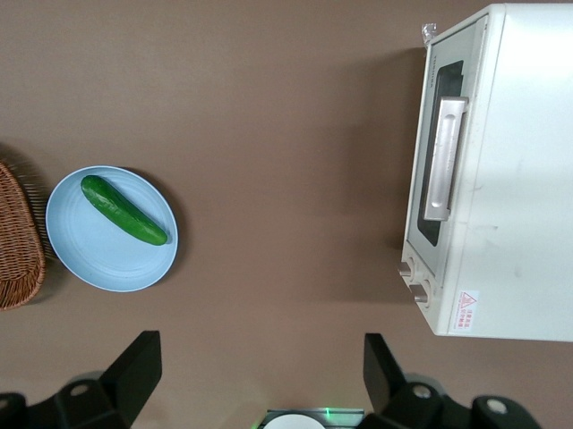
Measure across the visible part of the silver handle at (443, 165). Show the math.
Physical size ≈ 13.2 cm
Edge pixels: (435, 220), (454, 97)
Size in the image = √((454 - 435)² + (220 - 97)²) = 124 px
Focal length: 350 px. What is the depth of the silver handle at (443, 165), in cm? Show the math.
Depth = focal length × physical size / size in the image = 350 × 13.2 / 124 = 37.3 cm
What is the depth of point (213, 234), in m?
0.604
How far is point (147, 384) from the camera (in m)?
0.126
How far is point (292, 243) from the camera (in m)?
0.605
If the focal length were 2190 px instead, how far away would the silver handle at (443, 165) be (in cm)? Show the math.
Depth = focal length × physical size / size in the image = 2190 × 13.2 / 124 = 233.1 cm
